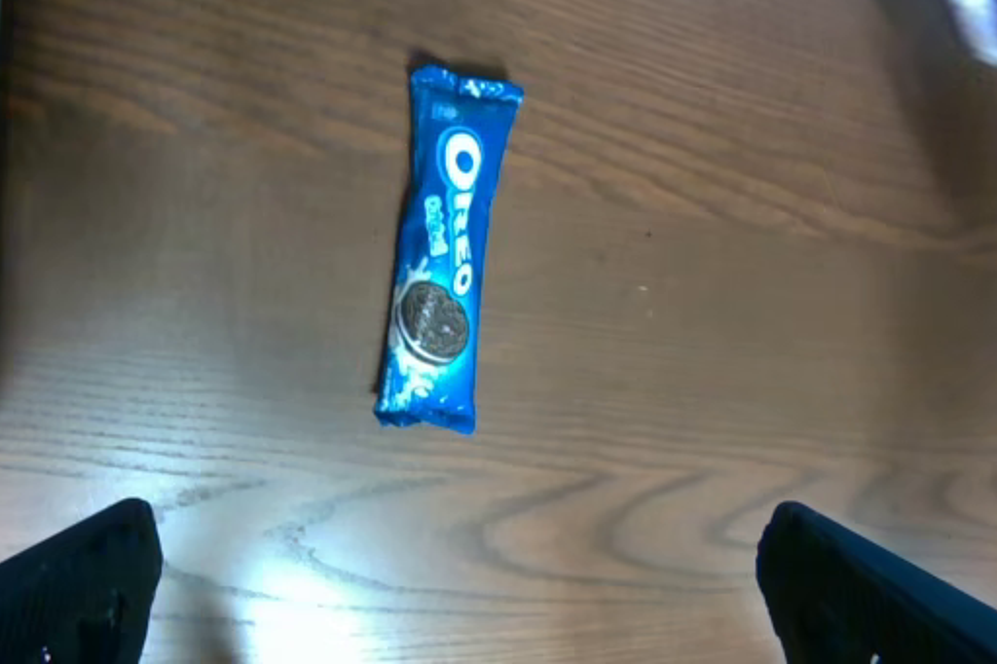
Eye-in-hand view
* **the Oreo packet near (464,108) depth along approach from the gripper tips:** 28.6cm.
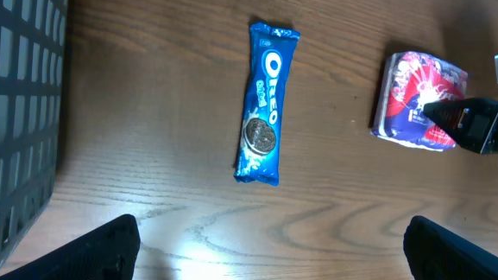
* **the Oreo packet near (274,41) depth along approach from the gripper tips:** 28.6cm.
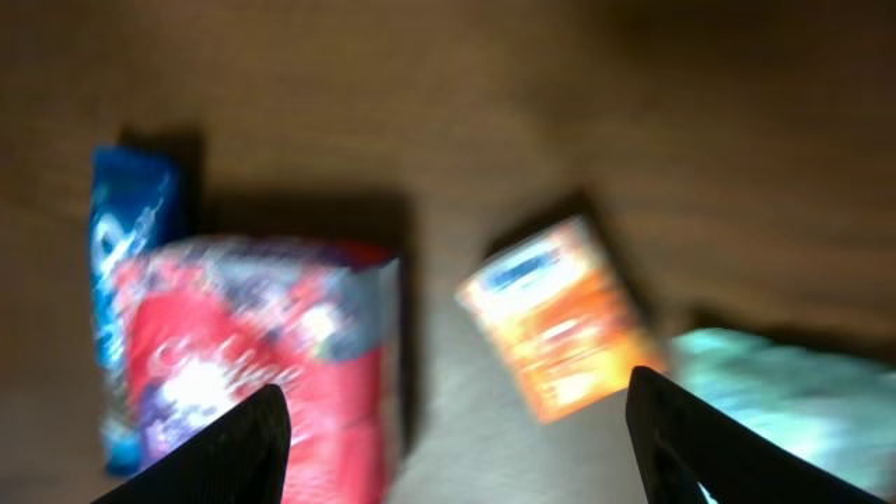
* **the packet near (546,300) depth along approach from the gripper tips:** 8.6cm.
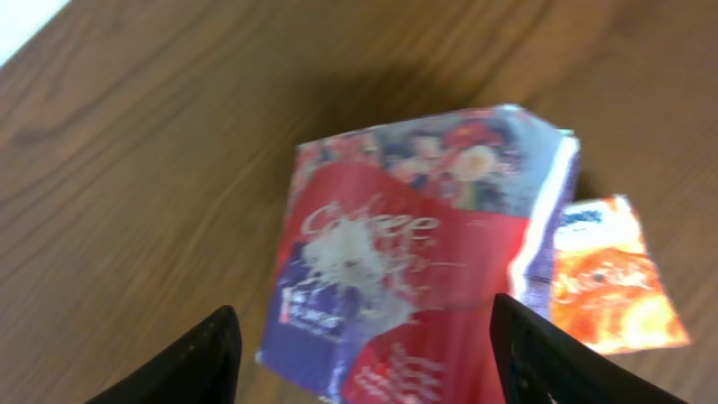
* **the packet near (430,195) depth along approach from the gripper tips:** 4.9cm.
